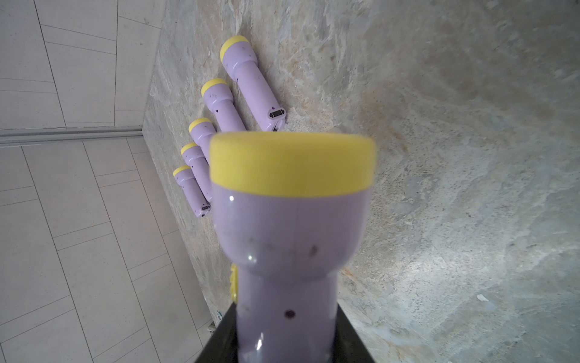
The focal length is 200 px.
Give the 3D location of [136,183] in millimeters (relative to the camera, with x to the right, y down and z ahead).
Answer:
(-544, -33, 763)

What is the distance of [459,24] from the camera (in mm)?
153

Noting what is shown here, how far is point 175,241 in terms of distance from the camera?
779 millimetres

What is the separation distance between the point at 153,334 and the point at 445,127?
0.872 m

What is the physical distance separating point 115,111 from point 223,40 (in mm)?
544

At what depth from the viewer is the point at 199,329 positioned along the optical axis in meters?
0.732

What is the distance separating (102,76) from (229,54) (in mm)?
484

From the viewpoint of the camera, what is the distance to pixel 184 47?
425 millimetres

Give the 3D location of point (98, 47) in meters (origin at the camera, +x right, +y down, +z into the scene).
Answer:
(-0.412, -0.306, 0.459)

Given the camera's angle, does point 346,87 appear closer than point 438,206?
No

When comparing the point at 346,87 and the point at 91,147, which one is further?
the point at 91,147

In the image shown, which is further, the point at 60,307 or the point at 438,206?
the point at 60,307

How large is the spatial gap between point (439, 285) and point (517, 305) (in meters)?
0.051

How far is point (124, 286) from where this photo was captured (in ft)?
2.127

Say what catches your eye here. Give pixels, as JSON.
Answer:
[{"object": "flashlight", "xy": [289, 239]}]

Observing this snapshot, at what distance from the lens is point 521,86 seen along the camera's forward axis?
5.50 inches

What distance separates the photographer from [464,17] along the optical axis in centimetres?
15.0

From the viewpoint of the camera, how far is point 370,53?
19.7cm
